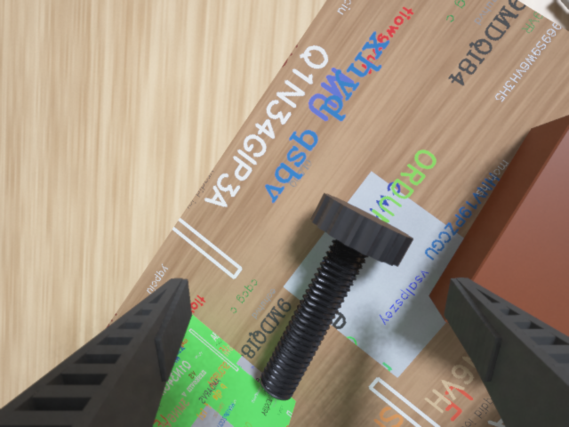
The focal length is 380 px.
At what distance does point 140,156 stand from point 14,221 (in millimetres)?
84

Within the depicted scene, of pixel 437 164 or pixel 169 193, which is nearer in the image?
pixel 437 164

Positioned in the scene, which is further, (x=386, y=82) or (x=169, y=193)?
(x=169, y=193)

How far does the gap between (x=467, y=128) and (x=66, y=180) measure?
0.20 meters

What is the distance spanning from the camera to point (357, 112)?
16.3 cm

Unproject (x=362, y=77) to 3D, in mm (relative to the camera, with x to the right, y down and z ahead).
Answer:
(34, -58, 162)

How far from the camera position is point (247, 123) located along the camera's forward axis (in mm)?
173

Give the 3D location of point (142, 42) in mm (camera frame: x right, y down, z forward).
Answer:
(-69, -84, 183)

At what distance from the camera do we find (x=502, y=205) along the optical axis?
135mm

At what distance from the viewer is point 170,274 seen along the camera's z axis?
7.31 inches

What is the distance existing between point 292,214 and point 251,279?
0.120 feet

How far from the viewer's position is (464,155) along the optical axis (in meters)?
0.16

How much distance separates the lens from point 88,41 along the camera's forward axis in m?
0.19

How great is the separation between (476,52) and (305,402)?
170 mm

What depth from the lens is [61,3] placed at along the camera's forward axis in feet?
0.63

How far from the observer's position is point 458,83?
0.15 metres

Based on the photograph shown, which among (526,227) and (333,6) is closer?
(526,227)

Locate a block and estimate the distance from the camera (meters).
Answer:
[523,232], 0.123 meters

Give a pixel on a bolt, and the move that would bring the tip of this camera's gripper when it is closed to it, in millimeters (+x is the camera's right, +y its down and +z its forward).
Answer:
(330, 287), offset (7, 2, 24)
